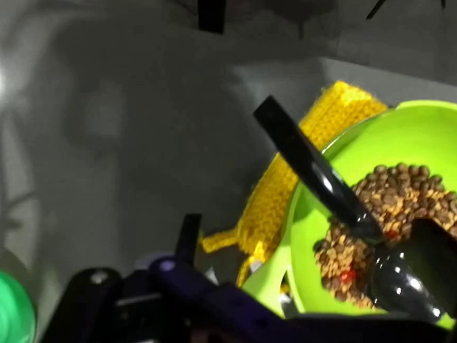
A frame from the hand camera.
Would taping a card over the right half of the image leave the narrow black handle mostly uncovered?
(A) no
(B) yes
(A)

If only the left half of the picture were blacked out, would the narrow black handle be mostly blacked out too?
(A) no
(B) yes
(A)

